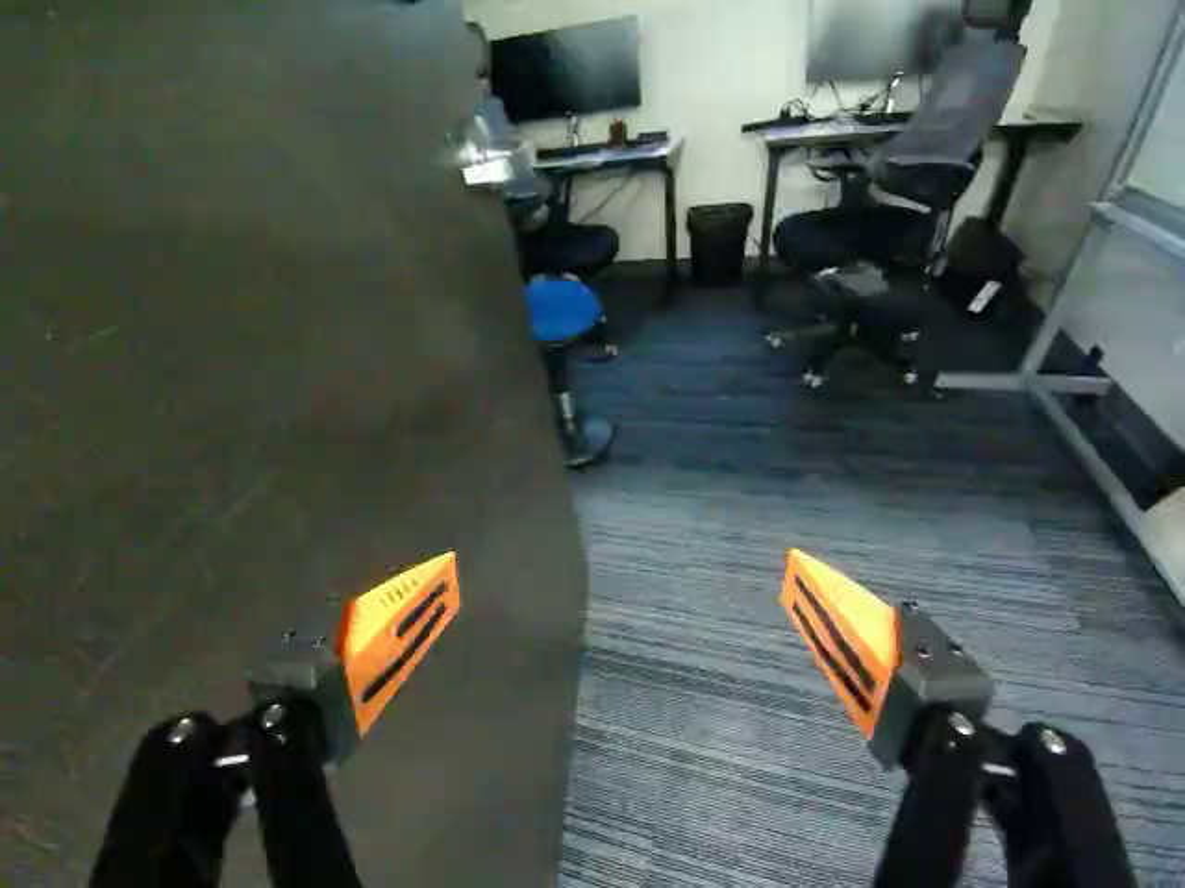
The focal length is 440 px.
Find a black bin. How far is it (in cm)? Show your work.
Location: (717, 226)
Opposite edges: (691, 244), (743, 244)
Size in the image = 743 - 691 = 52 px
Physical size ~ 30.1 cm
Distance from the camera = focal length * physical size / size in the image = 440 * 30.1 / 52 = 254.7 cm
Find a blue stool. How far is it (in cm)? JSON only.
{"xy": [565, 309], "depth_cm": 127.0}
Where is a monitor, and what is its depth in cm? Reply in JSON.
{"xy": [578, 69], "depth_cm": 223.8}
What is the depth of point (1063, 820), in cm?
8.2
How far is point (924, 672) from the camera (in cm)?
11.5
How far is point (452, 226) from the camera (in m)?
0.435
